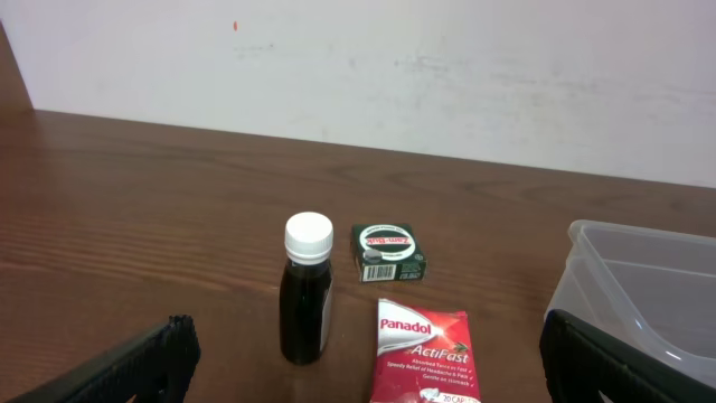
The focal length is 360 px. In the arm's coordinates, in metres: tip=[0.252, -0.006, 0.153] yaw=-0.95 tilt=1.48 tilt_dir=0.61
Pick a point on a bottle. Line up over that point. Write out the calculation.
Bottle: at (307, 281)
Spot straight below the gripper: below the picture
Gap right in the picture: about -0.022 m
Gap up in the picture: about 0.105 m
Picture right, in the arm's axes = (cos(yaw), sin(yaw)) = (cos(-0.95), sin(-0.95)) = (0.582, -0.813)
Picture up, in the arm's axes = (-sin(yaw), cos(yaw)) = (0.813, 0.582)
Move = gap right * picture right + gap up * picture up = -0.022 * (0.582, -0.813) + 0.105 * (0.813, 0.582) = (0.073, 0.079) m
Goal = tip + move = (0.252, -0.006) + (0.073, 0.079) = (0.325, 0.073) m
Distance to move = sqrt(0.073^2 + 0.079^2) = 0.108 m
Lined up already (within 0.02 m)? 0.108 >= 0.02, so no
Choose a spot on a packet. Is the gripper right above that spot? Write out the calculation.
Packet: at (423, 374)
Spot straight below the gripper: below the picture
Gap right in the picture: about 0.058 m
Gap up in the picture: about 0.078 m
Picture right, in the arm's axes = (cos(yaw), sin(yaw)) = (cos(-0.95), sin(-0.95)) = (0.582, -0.813)
Picture up, in the arm's axes = (-sin(yaw), cos(yaw)) = (0.813, 0.582)
Move = gap right * picture right + gap up * picture up = 0.058 * (0.582, -0.813) + 0.078 * (0.813, 0.582) = (0.097, -0.002) m
Goal = tip + move = (0.252, -0.006) + (0.097, -0.002) = (0.349, -0.008) m
Distance to move = sqrt(0.097^2 + (-0.002)^2) = 0.097 m
Lined up (within 0.02 m)? 0.097 >= 0.02, so no
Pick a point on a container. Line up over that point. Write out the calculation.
Container: at (638, 283)
Spot straight below the gripper: below the picture
Gap right in the picture: about 0.257 m
Gap up in the picture: about 0.167 m
Picture right, in the arm's axes = (cos(yaw), sin(yaw)) = (cos(-0.95), sin(-0.95)) = (0.582, -0.813)
Picture up, in the arm's axes = (-sin(yaw), cos(yaw)) = (0.813, 0.582)
Move = gap right * picture right + gap up * picture up = 0.257 * (0.582, -0.813) + 0.167 * (0.813, 0.582) = (0.285, -0.112) m
Goal = tip + move = (0.252, -0.006) + (0.285, -0.112) = (0.537, -0.118) m
Distance to move = sqrt(0.285^2 + (-0.112)^2) = 0.306 m
Lined up already (within 0.02 m)? 0.306 >= 0.02, so no
